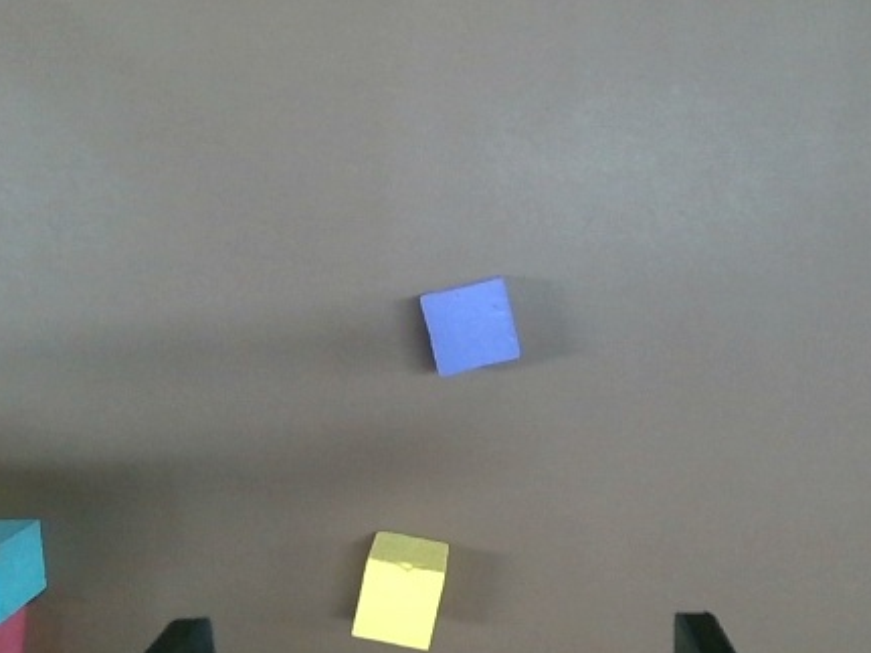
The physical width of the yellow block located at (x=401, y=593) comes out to 5.6 centimetres.
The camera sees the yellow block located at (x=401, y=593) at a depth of 57.5 centimetres.
